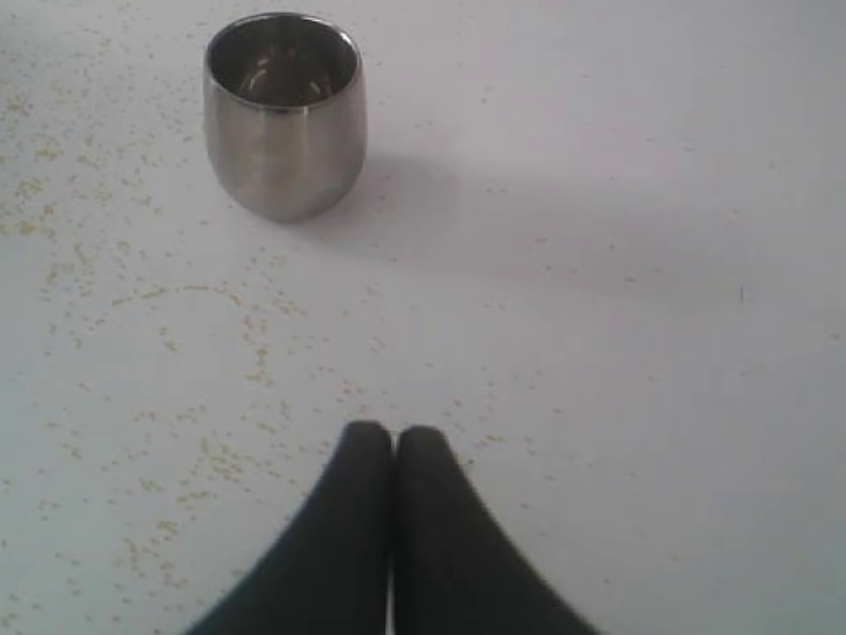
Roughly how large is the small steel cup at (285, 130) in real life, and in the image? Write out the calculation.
True size: about 9.4 cm
Endpoints: (285, 13), (285, 221)
Apparent size = 221 - 13 = 208 px
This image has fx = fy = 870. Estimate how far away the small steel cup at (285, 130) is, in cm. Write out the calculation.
Depth = focal length * true size / apparent size = 870 * 9.4 / 208 = 39.3 cm
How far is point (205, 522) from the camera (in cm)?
32.5
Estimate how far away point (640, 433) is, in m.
0.359
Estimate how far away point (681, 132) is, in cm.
47.9
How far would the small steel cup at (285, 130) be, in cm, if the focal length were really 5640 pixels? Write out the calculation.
Depth = focal length * true size / apparent size = 5640 * 9.4 / 208 = 254.9 cm
